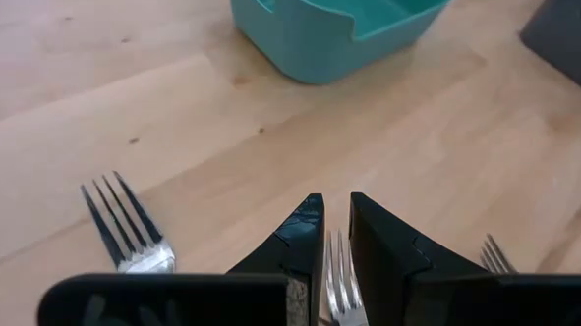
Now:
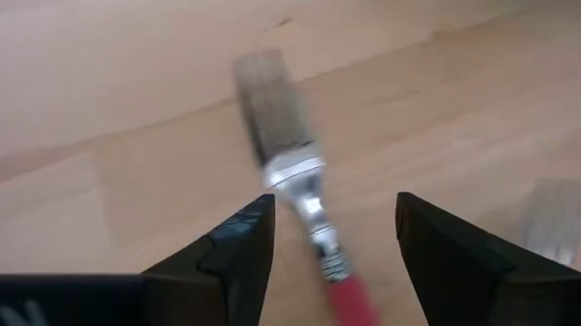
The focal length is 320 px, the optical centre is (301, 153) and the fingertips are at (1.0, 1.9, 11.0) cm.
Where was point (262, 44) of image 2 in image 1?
[112, 165]
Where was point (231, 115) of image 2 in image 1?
[86, 231]
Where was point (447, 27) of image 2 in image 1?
[269, 124]
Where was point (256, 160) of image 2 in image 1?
[113, 262]
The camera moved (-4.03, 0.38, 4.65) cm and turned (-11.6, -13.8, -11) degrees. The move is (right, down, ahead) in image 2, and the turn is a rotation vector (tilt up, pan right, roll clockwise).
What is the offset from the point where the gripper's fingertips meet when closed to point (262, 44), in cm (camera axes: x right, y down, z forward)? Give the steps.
In image 1: (112, 165)
Lens distortion: small
With the camera's turn undone = (112, 165) rotated by (11.6, 13.8, 11) degrees = (208, 75)
Shift in x = 208 - 262 = -54 px
Pixels from centre = 208 - 301 = -93 px
Depth = (focal length * move right - pixels from centre * move ahead) / shift = (320 * (-4.03) - (-93) * 4.65) / (-54) = (-1289.6 - (-432.45)) / (-54) = -857.15 / (-54) = 15.9 cm
Right of the camera = (x - centre x) * depth / focal length = (262 - 301) * 15.9 / 320 = -1.9 cm
Down from the camera = (y - centre y) * depth / focal length = (44 - 153) * 15.9 / 320 = -5.4 cm
Offset = (right, down, depth) - fingertips = (-1.9, -5.4, 15.9) - (1.0, 1.9, 11.0) = (-2.9, -7.3, 4.9) cm
If I closed now, would that point be between the fingertips? no
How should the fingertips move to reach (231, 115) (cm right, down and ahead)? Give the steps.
In image 1: (86, 231)
Lens distortion: small
With the camera's turn undone = (86, 231) rotated by (11.6, 13.8, 11) degrees = (183, 130)
Shift in x = 183 - 231 = -48 px
Pixels from centre = 183 - 301 = -118 px
Depth = (focal length * move right - pixels from centre * move ahead) / shift = (320 * (-4.03) - (-118) * 4.65) / (-48) = (-1289.6 - (-548.7)) / (-48) = -740.9 / (-48) = 15.4 cm
Right of the camera = (x - centre x) * depth / focal length = (231 - 301) * 15.4 / 320 = -3.4 cm
Down from the camera = (y - centre y) * depth / focal length = (115 - 153) * 15.4 / 320 = -1.8 cm
Offset = (right, down, depth) - fingertips = (-3.4, -1.8, 15.4) - (1.0, 1.9, 11.0) = (-4.4, -3.7, 4.4) cm
If I closed now, would that point be between the fingertips? no
